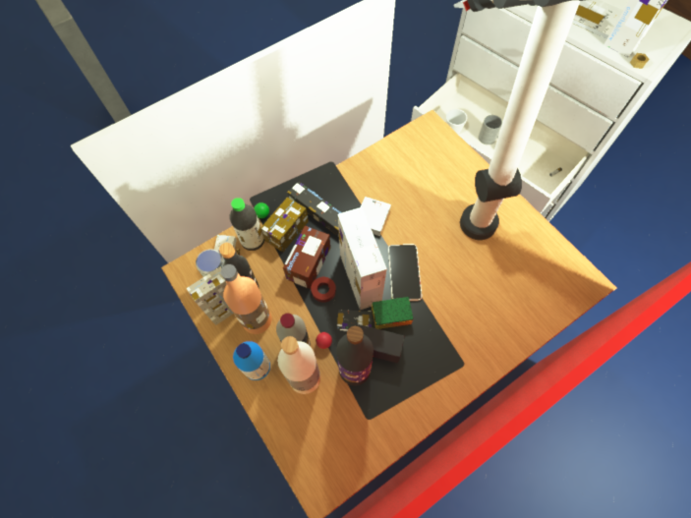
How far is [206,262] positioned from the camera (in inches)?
44.51

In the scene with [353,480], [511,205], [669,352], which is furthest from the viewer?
[669,352]

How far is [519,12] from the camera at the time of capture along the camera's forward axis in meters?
1.49

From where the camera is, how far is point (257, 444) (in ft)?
5.66

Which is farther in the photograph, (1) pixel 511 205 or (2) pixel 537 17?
(1) pixel 511 205

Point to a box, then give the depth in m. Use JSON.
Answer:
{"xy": [375, 214], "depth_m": 1.290}

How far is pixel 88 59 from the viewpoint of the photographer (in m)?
1.92

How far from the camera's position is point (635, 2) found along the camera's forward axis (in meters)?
1.27

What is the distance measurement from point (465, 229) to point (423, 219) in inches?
4.66

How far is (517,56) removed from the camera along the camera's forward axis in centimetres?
158.7

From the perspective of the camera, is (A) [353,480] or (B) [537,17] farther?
(A) [353,480]

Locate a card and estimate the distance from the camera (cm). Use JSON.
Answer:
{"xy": [353, 318], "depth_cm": 119.1}

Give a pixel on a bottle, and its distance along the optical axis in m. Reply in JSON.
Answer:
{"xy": [246, 301], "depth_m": 1.001}

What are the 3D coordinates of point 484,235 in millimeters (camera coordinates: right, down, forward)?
(367, -62, 1254)

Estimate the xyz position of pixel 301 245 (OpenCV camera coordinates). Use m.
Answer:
(-0.113, -0.034, 1.198)

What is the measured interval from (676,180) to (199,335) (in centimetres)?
224.5

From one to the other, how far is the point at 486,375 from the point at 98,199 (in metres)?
1.92

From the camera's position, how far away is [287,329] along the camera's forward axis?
1004 mm

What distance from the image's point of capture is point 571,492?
5.388 feet

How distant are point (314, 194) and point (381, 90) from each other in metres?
0.58
